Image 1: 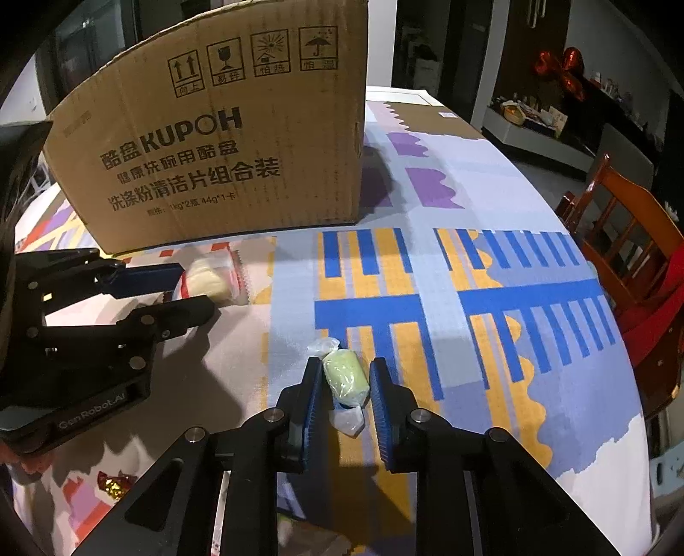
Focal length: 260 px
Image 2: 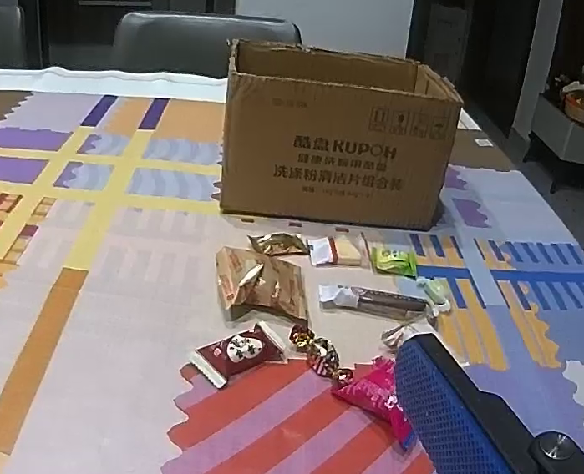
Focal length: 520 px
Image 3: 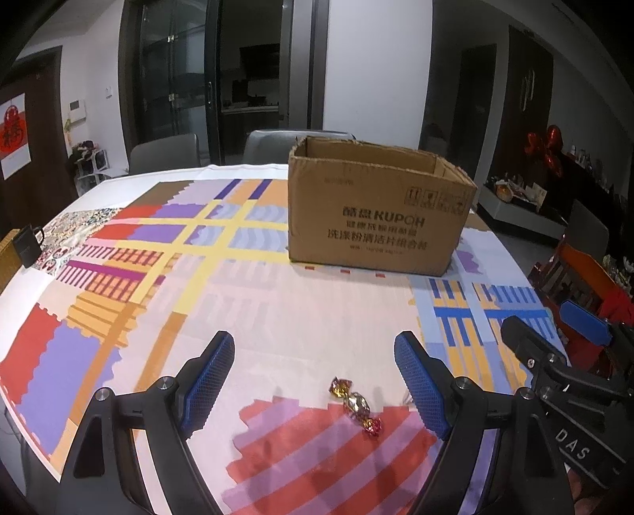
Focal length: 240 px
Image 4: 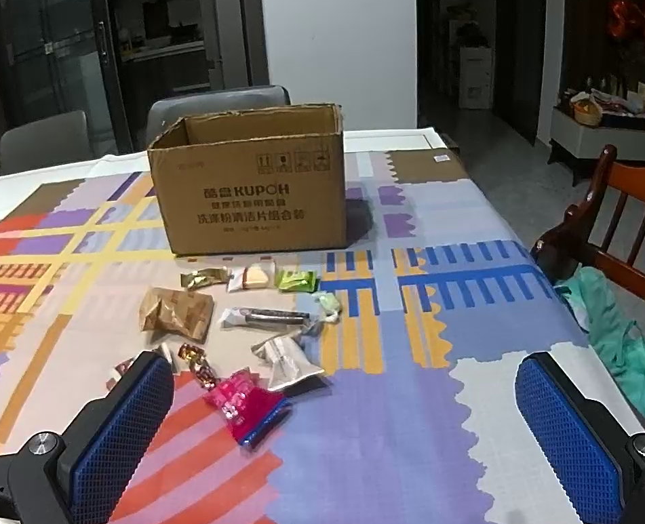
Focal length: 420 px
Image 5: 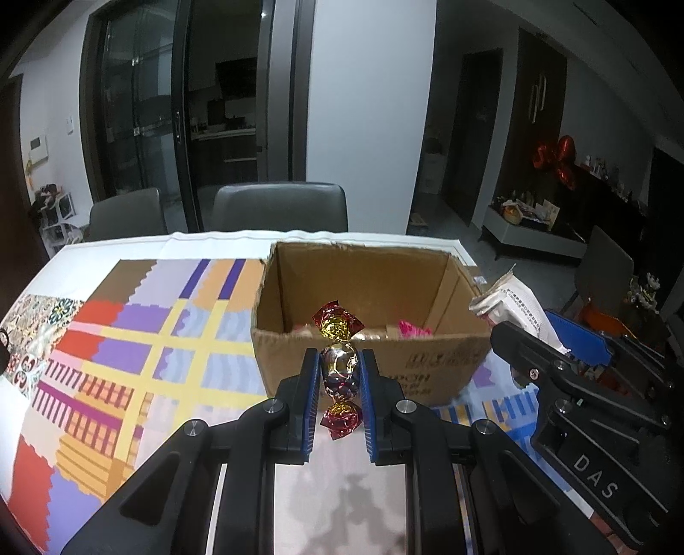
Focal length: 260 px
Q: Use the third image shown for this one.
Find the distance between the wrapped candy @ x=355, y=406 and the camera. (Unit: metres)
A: ~0.180 m
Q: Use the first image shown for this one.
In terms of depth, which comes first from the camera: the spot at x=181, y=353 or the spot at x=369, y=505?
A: The spot at x=369, y=505
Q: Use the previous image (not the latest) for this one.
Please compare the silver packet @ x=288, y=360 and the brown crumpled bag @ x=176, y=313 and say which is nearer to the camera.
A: The silver packet
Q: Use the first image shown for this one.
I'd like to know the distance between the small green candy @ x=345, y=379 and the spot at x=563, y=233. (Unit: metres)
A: ~0.249 m
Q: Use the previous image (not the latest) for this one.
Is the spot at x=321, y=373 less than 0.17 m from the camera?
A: No
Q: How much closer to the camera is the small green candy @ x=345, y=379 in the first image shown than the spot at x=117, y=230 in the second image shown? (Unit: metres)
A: 0.369 m
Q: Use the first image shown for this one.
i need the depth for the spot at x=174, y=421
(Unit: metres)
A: ~0.108 m
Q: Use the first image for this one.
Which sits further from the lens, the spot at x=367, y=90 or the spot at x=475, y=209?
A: The spot at x=367, y=90
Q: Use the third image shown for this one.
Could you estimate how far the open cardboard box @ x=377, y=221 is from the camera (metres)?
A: ~0.285 m
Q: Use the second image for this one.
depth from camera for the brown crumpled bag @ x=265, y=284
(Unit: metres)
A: ~0.403 m
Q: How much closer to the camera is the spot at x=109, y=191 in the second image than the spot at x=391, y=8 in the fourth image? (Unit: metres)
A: 0.819 m
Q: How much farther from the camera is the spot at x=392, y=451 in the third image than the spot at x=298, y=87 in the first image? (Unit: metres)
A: 0.067 m
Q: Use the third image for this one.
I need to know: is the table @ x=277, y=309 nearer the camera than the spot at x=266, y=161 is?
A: Yes
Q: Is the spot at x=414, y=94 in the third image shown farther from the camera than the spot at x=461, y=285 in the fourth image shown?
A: Yes
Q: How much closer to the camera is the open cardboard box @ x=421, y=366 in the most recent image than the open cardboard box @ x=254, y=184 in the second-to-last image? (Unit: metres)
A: 0.235 m
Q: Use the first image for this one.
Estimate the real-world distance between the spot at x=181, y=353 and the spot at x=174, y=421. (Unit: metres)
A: ~0.040 m
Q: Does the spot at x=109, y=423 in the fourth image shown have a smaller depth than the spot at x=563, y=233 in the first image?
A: Yes
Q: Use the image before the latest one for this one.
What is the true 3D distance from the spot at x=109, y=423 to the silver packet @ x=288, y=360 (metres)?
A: ~0.280 m
